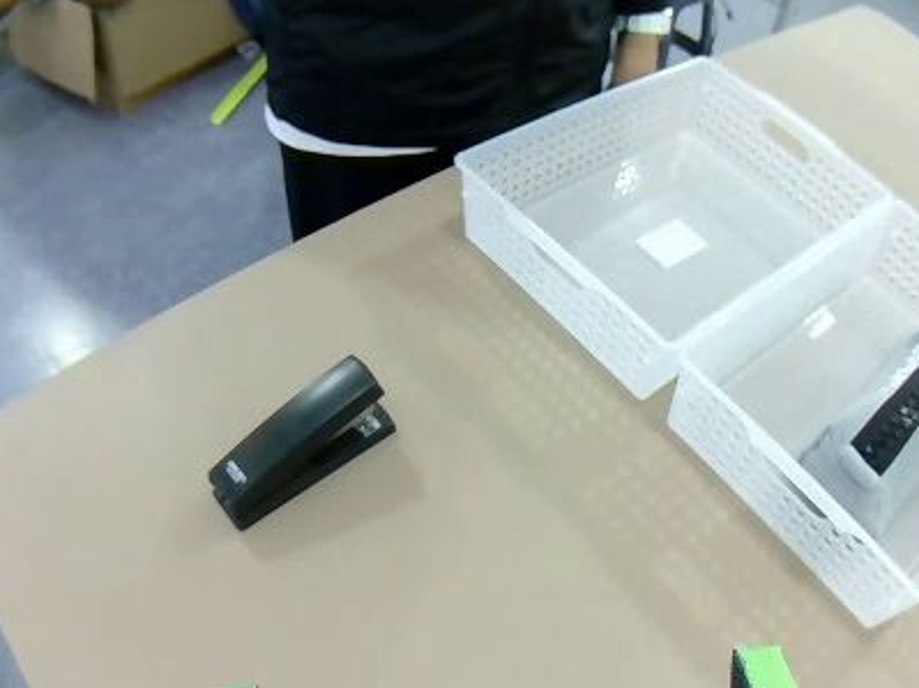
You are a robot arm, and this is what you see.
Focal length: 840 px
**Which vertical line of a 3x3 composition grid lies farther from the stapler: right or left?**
right

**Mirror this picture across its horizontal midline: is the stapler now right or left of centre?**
left

